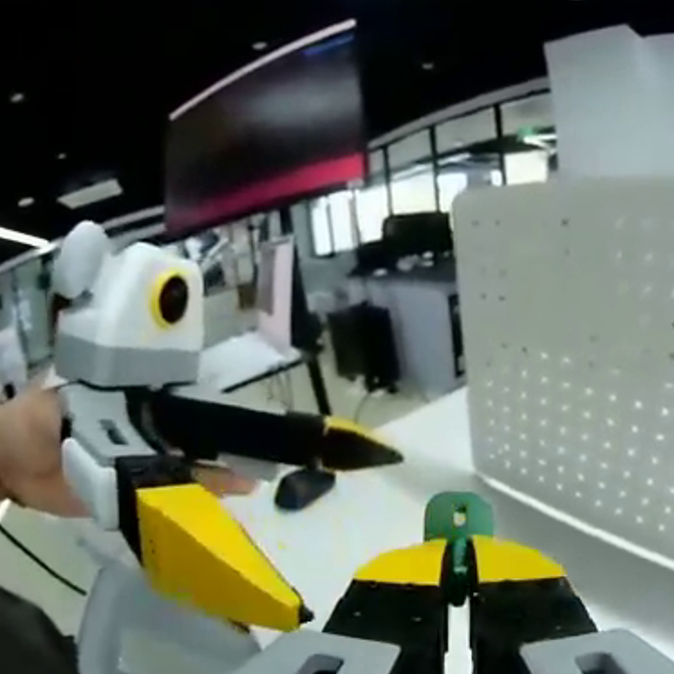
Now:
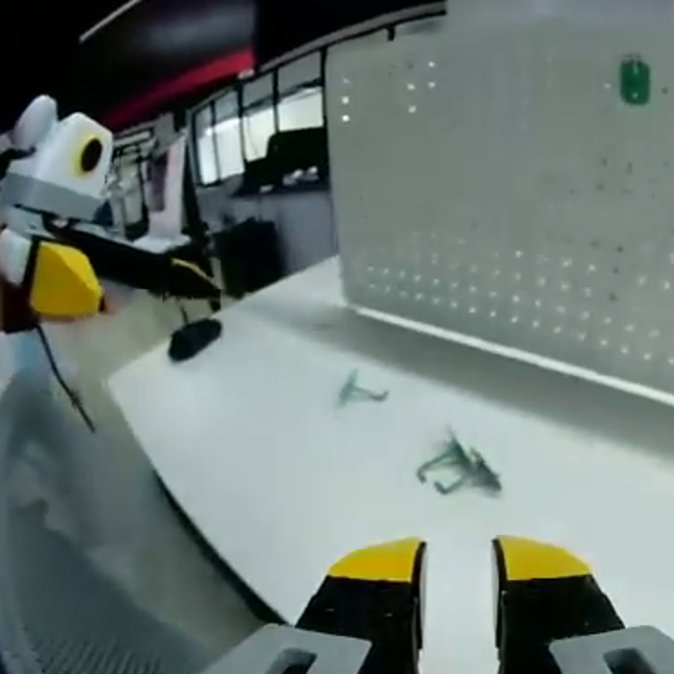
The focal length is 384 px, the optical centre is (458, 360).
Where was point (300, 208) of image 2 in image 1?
[417, 298]
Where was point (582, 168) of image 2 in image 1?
out of view
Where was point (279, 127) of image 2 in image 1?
[392, 209]
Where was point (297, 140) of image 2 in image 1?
[411, 224]
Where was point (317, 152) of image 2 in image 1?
[432, 237]
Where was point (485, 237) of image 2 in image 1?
[644, 447]
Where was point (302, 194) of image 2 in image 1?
[419, 282]
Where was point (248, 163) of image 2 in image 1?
[362, 244]
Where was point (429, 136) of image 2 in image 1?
[587, 320]
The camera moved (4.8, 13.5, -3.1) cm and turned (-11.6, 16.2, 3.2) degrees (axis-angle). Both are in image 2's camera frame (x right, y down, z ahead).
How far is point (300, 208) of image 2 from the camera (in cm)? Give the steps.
In image 1: (417, 298)
Lens distortion: too large to triangulate
Depth by eye ≈ 217.0 cm
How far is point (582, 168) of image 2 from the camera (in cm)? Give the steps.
In image 1: out of view, so can't triangulate
Depth by eye ≈ 30.8 cm
